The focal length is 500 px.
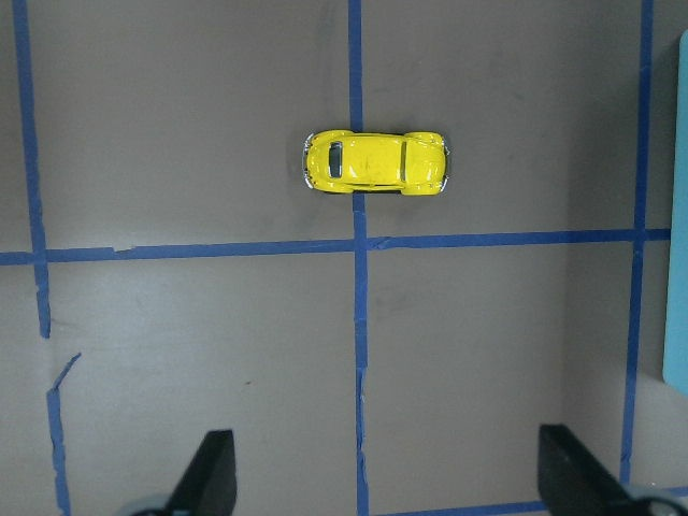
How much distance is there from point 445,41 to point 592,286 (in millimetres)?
239

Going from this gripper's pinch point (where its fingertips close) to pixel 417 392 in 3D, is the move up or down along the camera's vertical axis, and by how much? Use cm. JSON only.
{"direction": "down", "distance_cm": 5.7}

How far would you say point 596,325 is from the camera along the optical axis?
1.411 feet

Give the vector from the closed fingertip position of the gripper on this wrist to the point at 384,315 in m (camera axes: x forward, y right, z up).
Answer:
(0.253, 0.017, 0.010)

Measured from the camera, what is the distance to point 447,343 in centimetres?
42.0

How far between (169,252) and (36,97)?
14.8 centimetres

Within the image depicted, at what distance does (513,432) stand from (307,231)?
251mm

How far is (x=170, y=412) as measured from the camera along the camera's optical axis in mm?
405

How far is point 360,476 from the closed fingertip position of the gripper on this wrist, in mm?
298

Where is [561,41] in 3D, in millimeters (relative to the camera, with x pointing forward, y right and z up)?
(397, 169, 171)

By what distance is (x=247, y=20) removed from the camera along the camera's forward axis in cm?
37.4

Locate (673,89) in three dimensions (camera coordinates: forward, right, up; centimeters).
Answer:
(41.0, 26.8, 13.7)

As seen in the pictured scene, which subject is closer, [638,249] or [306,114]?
[306,114]

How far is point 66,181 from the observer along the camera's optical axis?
0.38 meters

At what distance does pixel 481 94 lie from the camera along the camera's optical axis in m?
0.40

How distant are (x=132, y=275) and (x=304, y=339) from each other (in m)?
0.14

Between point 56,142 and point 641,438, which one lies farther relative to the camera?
point 641,438

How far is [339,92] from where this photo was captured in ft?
1.27

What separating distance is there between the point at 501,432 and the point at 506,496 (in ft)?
0.20

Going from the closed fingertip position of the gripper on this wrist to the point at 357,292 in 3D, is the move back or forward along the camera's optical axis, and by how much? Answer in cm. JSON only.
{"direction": "forward", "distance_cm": 24.8}

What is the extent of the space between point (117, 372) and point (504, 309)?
1.054 ft

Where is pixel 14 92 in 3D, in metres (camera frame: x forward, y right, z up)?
(0.364, -0.248, 0.120)

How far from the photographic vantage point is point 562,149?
408 mm

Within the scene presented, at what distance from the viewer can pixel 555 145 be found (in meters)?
0.41
